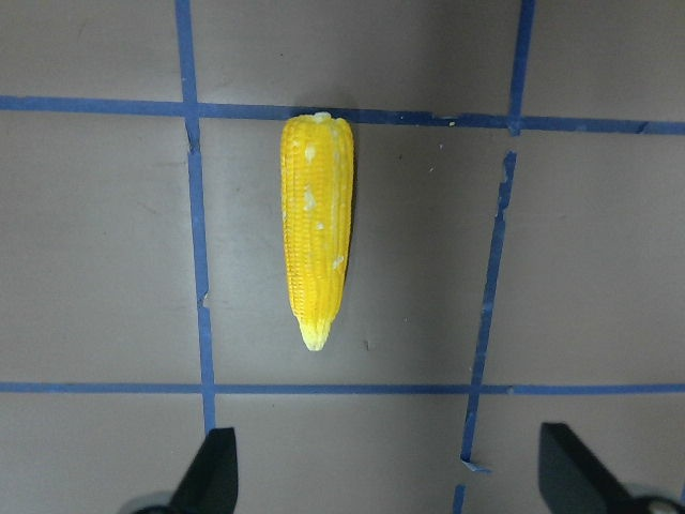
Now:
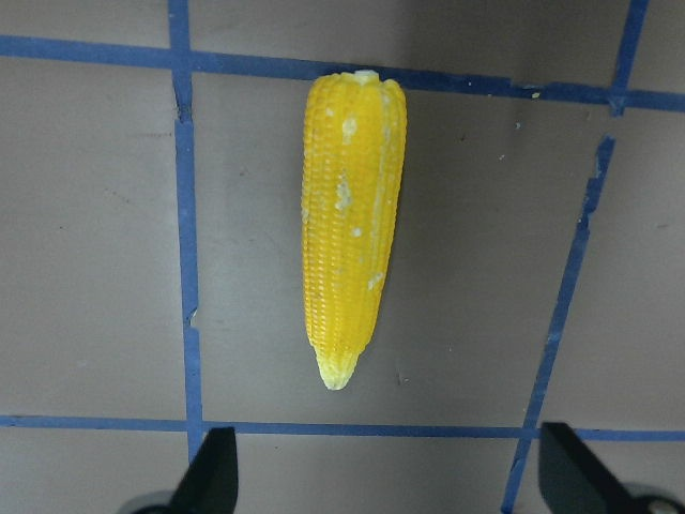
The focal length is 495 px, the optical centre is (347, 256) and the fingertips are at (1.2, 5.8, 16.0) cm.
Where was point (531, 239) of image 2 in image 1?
[460, 230]
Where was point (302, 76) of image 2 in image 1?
[279, 117]
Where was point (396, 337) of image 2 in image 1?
[363, 310]
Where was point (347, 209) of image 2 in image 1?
[312, 210]
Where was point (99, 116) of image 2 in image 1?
[132, 152]
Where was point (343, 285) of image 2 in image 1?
[313, 266]
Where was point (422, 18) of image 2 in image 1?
[364, 69]
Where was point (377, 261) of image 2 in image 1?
[338, 248]
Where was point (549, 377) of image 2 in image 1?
[487, 341]
